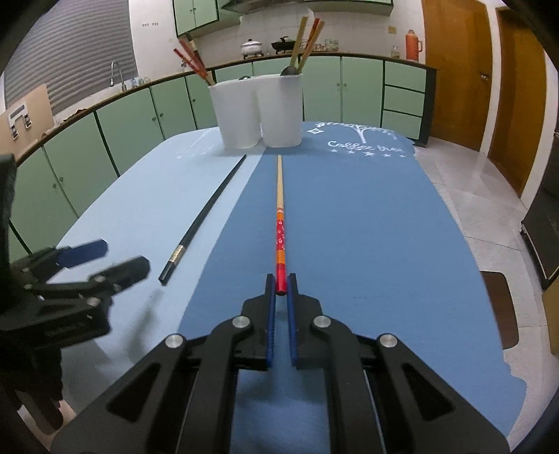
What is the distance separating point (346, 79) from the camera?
1442 mm

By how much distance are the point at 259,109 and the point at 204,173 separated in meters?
0.13

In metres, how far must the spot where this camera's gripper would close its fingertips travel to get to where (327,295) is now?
0.04

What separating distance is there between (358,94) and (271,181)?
5.877 feet

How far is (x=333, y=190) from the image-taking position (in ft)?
0.77

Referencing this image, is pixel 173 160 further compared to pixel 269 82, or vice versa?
pixel 173 160

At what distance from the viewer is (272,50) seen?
5.825 ft

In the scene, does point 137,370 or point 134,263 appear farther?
point 134,263

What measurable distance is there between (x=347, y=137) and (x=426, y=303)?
324mm

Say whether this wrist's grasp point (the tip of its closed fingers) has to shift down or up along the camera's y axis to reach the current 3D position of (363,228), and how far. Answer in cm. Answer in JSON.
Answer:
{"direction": "up", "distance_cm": 3.6}

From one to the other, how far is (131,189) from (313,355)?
0.38 m

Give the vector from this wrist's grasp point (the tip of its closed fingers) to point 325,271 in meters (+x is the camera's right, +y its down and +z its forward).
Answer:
(0.033, -0.004, 0.029)

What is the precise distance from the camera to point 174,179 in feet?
0.98

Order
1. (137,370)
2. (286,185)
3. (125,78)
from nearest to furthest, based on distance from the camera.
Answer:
(137,370) < (286,185) < (125,78)

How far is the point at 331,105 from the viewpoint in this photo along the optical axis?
5.481 ft

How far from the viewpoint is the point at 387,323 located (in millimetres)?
120

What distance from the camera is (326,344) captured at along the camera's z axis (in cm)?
7.0

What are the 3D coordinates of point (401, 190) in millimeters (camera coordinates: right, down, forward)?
(147, -46, 228)

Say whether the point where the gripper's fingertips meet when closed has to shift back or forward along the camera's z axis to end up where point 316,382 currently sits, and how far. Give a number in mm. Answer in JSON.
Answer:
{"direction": "back", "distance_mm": 30}

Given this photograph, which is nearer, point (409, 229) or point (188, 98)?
point (409, 229)

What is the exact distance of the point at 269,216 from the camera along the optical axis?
0.21 m

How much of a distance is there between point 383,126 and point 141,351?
2.08 metres

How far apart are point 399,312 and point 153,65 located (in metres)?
2.68

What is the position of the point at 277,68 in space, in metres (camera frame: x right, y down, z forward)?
(-0.021, -1.471, 1.567)

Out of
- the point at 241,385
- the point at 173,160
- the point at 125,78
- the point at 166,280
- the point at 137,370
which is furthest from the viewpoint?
the point at 125,78

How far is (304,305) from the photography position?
94mm

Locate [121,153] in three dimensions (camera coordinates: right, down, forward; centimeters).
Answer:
(-113.4, -53.5, 115.2)
